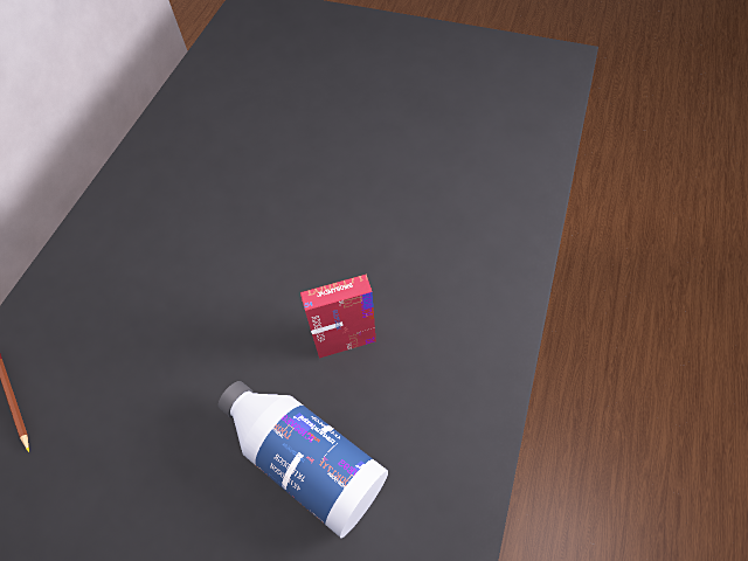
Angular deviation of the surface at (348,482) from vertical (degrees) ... 86 degrees
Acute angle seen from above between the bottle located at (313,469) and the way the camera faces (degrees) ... 49 degrees
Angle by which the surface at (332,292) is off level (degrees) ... 0 degrees
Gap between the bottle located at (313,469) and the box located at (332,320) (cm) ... 5.4 cm
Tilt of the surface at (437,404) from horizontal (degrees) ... 0 degrees
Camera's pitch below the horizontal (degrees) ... 59 degrees
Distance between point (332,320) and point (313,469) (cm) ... 12.6 cm
